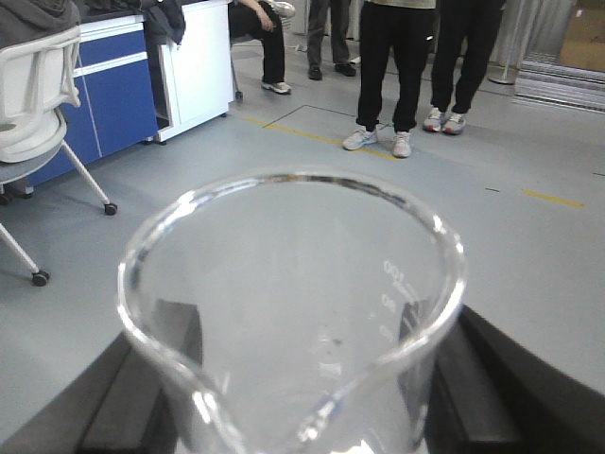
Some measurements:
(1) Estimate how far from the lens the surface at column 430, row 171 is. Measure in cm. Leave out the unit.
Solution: 256.7
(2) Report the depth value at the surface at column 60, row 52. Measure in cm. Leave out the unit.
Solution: 147.3
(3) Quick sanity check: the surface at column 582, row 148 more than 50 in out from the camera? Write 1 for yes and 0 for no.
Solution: 1
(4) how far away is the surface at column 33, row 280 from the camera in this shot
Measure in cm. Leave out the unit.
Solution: 169.4
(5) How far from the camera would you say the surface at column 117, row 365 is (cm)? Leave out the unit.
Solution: 8.8
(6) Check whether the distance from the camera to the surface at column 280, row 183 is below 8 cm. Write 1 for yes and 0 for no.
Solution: 0
